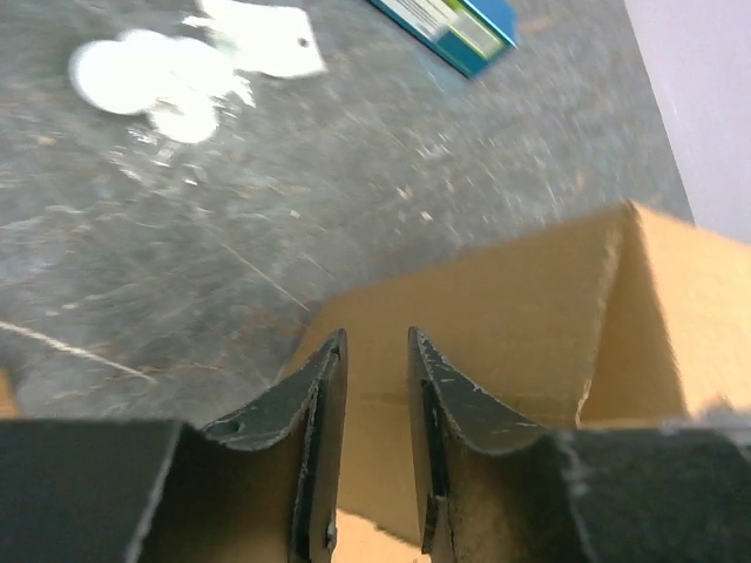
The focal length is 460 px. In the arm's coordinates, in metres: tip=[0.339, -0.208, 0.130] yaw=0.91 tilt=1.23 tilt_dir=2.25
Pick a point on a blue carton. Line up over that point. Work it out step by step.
Blue carton: pixel (471, 34)
Where the gripper would land: (254, 374)
Gap right in the picture ≈ 0.140 m
Gap up in the picture ≈ 0.270 m
Picture right, in the arm's axes = (cos(yaw), sin(yaw)) = (cos(0.91), sin(0.91)) = (0.614, 0.790)
Picture up, in the arm's axes = (-sin(yaw), cos(yaw)) = (-0.790, 0.614)
Move = gap right × picture right + gap up × picture up = 0.140 × (0.614, 0.790) + 0.270 × (-0.790, 0.614) = (-0.127, 0.276) m
Target = tip + move = (0.339, -0.208) + (-0.127, 0.276) = (0.212, 0.068) m
Distance to move = √((-0.127)² + 0.276²) = 0.304 m
Lined up to begin with (within 0.02 m)? 0.304 ≥ 0.02, so no
